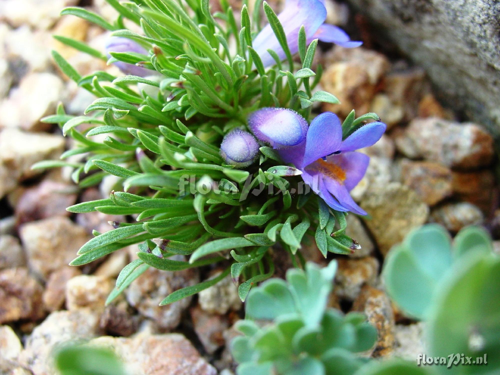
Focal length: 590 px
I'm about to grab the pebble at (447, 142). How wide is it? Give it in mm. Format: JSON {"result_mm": 12}
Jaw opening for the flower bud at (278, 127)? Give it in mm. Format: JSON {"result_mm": 8}
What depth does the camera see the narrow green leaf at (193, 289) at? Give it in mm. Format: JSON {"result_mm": 121}
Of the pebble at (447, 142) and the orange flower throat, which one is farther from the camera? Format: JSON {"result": "pebble"}
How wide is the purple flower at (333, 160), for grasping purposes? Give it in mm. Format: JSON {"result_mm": 18}
